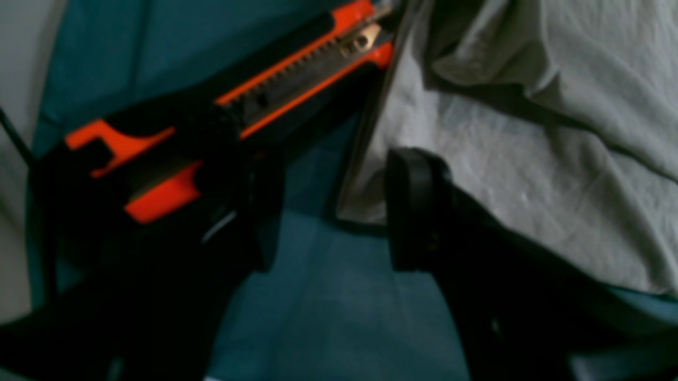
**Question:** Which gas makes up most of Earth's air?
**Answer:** Nitrogen

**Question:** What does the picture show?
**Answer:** Dark gripper fingers reach over a teal surface holding a crumpled grey cloth and orange and black cutter-like tools.

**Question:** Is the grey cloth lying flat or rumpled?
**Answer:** The grey cloth is rumpled, with folds near the top.

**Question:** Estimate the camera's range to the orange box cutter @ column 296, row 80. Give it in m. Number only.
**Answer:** 0.115

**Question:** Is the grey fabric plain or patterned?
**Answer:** Plain, with soft creases

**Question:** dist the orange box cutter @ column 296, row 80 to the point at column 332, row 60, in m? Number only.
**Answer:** 0.018

